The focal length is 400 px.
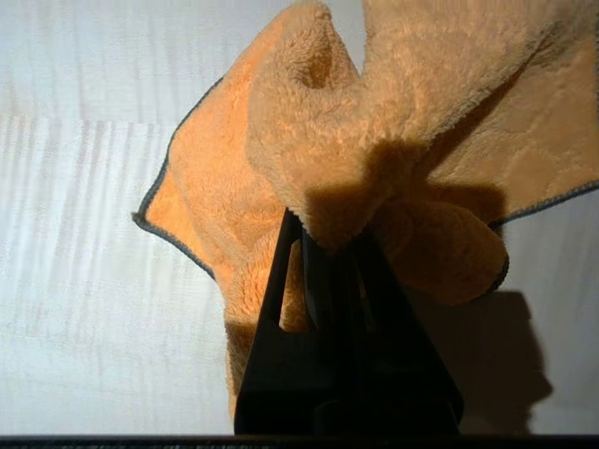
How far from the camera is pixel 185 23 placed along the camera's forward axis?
0.722 ft

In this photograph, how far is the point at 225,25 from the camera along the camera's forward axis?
0.218m

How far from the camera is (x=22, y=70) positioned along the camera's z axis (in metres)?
0.230

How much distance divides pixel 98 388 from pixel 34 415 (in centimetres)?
4.6

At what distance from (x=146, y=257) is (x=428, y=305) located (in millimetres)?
157

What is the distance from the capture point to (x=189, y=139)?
17.1cm

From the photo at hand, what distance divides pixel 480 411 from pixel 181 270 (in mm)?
178

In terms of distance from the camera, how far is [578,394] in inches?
8.15

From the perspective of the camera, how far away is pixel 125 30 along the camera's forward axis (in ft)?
0.733

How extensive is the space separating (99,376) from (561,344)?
25.4 centimetres

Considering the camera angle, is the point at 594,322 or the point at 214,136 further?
the point at 594,322

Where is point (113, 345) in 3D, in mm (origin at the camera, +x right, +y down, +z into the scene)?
(-108, 70, 230)

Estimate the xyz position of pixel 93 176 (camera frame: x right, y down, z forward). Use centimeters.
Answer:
(-11.8, -2.7, 22.8)

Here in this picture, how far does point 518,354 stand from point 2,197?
30.3cm

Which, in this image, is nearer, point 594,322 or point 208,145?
point 208,145

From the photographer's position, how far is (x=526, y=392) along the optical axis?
0.210 m

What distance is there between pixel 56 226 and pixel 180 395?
122mm

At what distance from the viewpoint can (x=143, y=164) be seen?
22.5 centimetres

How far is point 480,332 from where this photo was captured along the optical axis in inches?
8.29

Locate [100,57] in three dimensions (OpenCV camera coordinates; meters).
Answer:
(-0.113, -0.095, 0.225)
